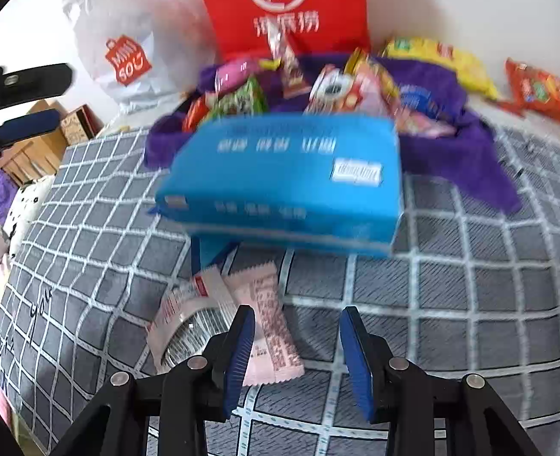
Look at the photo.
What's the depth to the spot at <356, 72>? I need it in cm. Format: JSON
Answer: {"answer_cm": 22.9}
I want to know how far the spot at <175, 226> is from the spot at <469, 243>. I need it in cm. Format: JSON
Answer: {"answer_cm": 23.8}
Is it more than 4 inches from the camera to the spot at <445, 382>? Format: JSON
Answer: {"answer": false}
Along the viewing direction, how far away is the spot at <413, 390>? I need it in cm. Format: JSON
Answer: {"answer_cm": 5.5}
